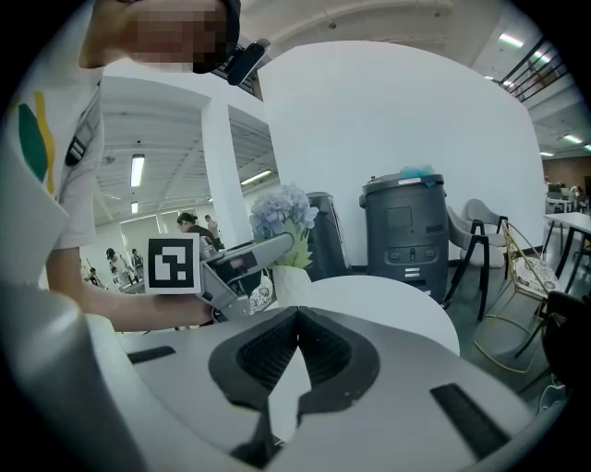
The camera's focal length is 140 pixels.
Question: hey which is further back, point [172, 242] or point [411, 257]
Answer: point [411, 257]

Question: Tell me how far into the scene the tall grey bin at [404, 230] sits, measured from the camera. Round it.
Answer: about 29 inches

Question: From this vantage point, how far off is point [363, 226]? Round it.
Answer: about 62 inches

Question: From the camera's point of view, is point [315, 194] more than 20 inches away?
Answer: yes

